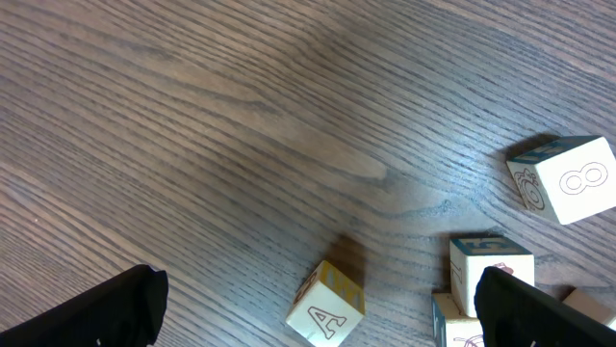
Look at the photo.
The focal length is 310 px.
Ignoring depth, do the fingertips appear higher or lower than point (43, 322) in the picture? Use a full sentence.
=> The fingertips are higher in the picture.
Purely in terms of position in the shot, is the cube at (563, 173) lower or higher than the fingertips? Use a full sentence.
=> In the shot, the cube at (563, 173) appears higher than the fingertips.
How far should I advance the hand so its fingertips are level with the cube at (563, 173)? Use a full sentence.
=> The forward offset of the cube at (563, 173) from the gripper's fingertips along the gripper's axis is 5.3 centimetres.
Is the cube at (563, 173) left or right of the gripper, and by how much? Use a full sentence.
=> Centering the tool tip on the cube at (563, 173) calls for a sideways translation of 11.3 centimetres to the right.
